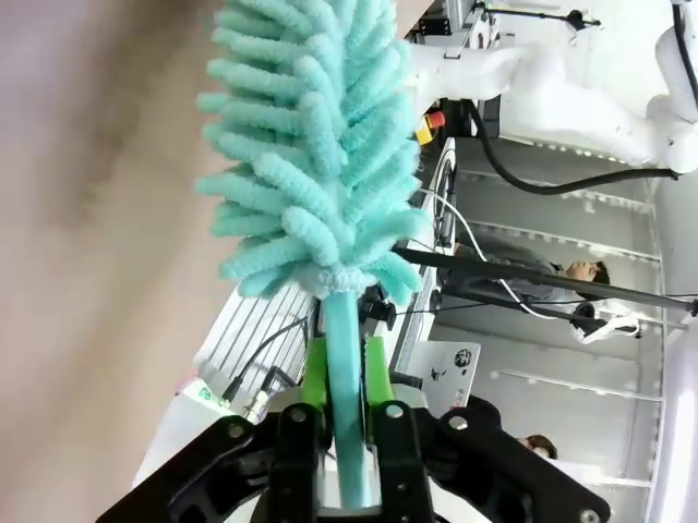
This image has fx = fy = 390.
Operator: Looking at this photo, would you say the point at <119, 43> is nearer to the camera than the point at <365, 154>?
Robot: No
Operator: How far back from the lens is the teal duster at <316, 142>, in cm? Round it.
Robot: About 10 cm
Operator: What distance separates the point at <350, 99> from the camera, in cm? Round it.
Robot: About 10 cm
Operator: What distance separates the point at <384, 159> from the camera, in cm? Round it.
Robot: About 11 cm
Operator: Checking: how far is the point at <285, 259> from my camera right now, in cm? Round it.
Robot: About 10 cm
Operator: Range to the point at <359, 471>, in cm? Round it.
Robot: About 12 cm
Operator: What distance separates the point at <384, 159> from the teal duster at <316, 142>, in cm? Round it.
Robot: About 2 cm
